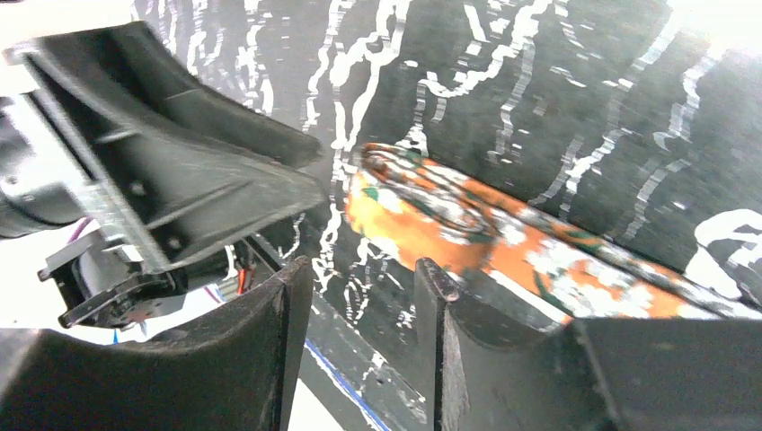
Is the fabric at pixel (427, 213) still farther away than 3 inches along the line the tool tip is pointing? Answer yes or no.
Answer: no
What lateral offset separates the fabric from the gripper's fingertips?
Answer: 1.2 inches right
